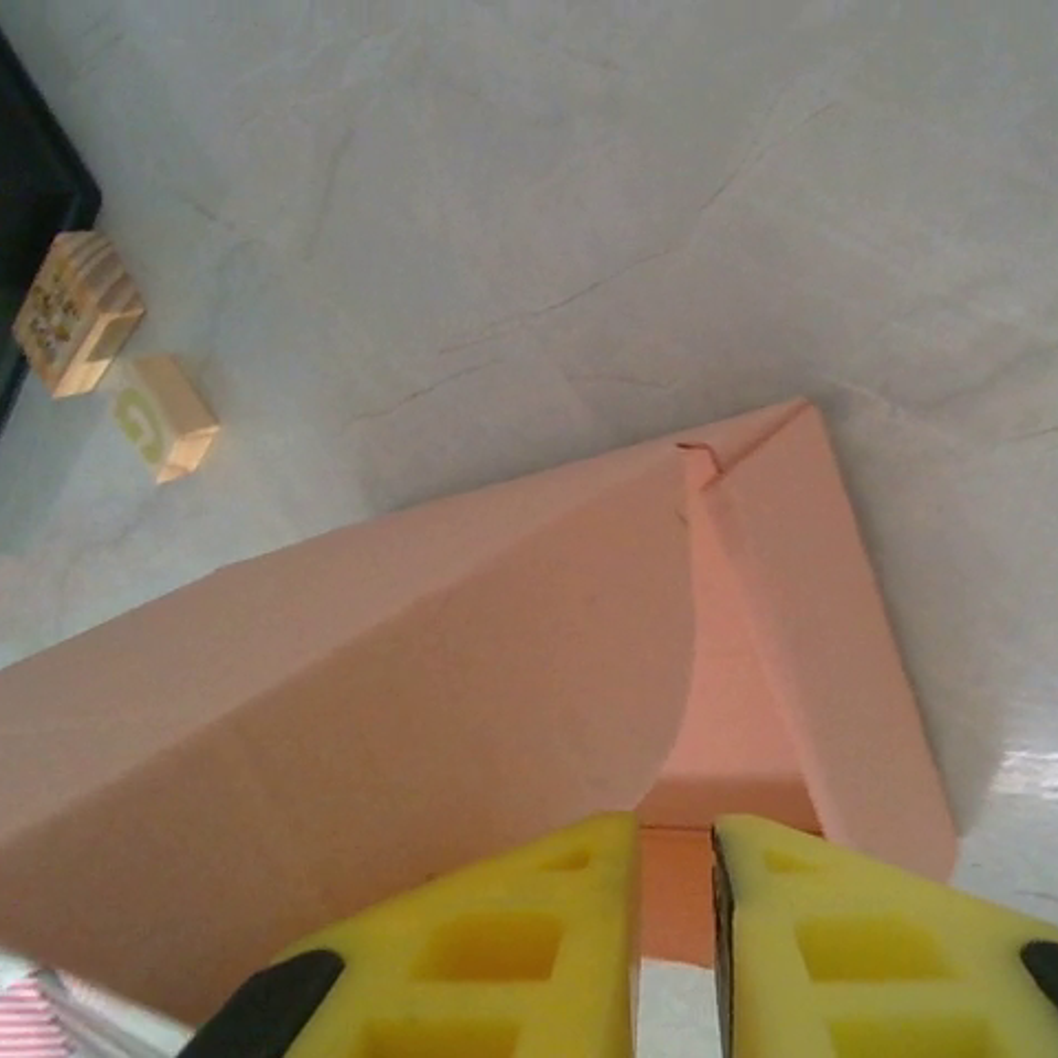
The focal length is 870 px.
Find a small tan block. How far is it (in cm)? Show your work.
Location: (82, 309)
Edges: (31, 291), (125, 339)
Apparent size = √((125 − 31)² + (339 − 291)²) = 106 px
Physical size ≈ 3.5 cm
Depth = focal length × physical size / apparent size = 870 × 3.5 / 106 = 28.7 cm
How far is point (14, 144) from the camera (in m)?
0.26
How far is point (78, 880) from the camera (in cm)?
5.6
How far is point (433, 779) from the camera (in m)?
0.08
